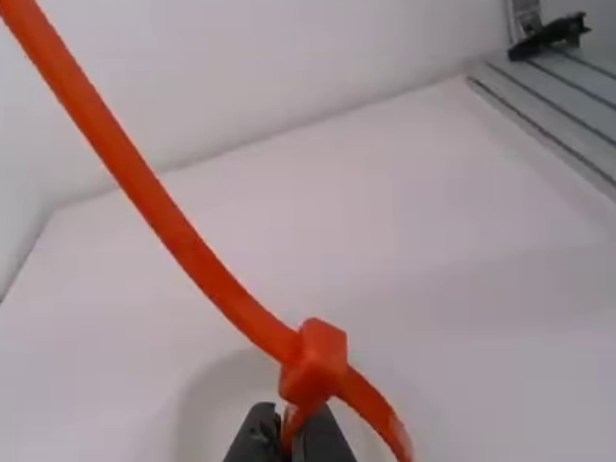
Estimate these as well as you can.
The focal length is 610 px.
Question: 40 inches — is point column 216, row 379 closer than that to the camera? (Y/N)
Answer: Y

Question: Work out how much farther point column 175, row 48 lies from the camera than point column 564, row 87 does. Reply in plain English.
Answer: Depth difference is 6.6 inches.

Question: What's the length of the vector from point column 227, row 113 to point column 119, row 65? Reply in plain English.
Answer: Estimated: 6.8 inches.

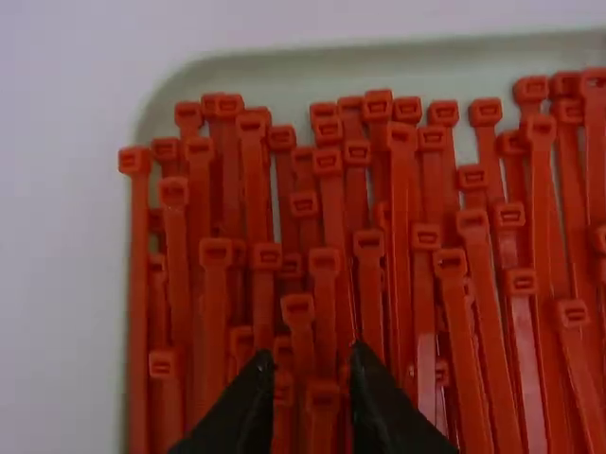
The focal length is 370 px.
Question: 2 inches — is the pale tray @ column 284, row 71 closer than that to the camera? (Y/N)
Answer: N

Question: What's the length of the vector from point column 465, row 204 to the pale tray @ column 284, row 71? Reply in plain English.
Answer: Estimated: 3.0 inches.

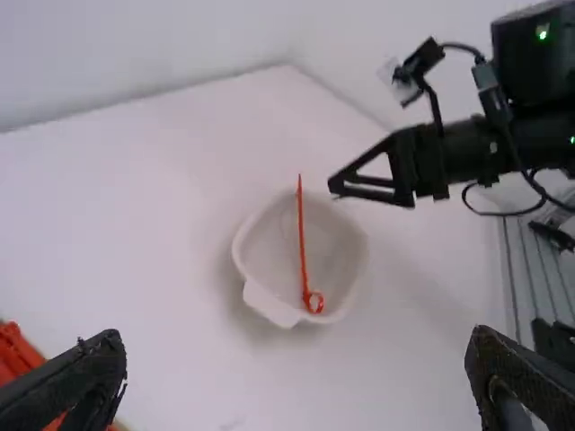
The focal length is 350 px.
Question: 30 inches — is the small white bowl @ column 260, row 259 closer than that to the camera? (Y/N)
Answer: Y

Question: What's the length of the vector from the small white bowl @ column 260, row 259 to point column 165, row 192? Reply in plain English.
Answer: Estimated: 5.5 inches.

